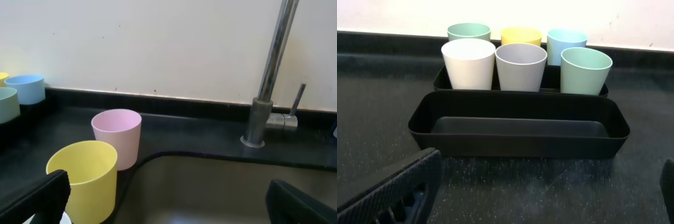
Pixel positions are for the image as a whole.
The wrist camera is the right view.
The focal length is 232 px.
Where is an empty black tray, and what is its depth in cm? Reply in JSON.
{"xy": [520, 142], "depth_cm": 27.3}
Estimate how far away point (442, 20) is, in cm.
50.1
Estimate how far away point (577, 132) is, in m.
0.34
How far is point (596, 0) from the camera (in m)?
0.51
